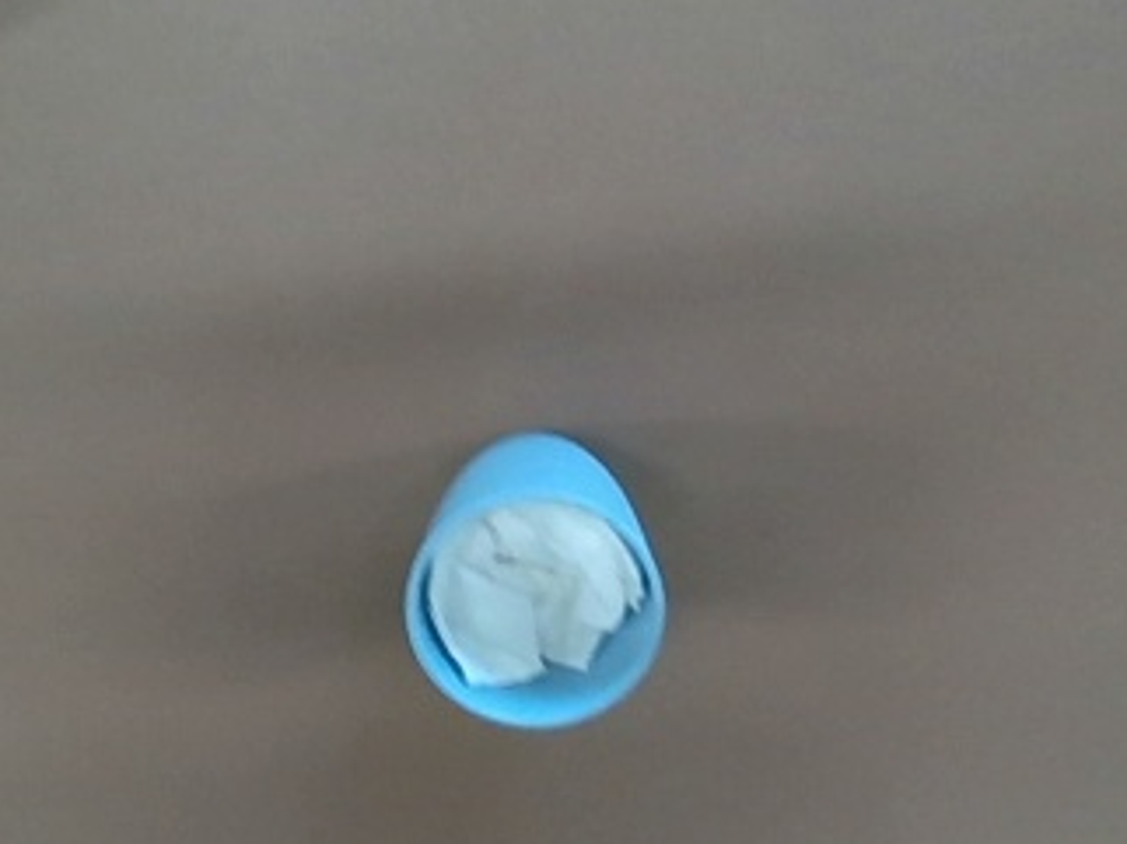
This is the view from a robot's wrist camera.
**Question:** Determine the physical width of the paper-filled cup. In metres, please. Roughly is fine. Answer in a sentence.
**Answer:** It's about 0.09 m across.

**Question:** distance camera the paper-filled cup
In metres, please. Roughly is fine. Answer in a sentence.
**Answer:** I'd say 0.43 m.

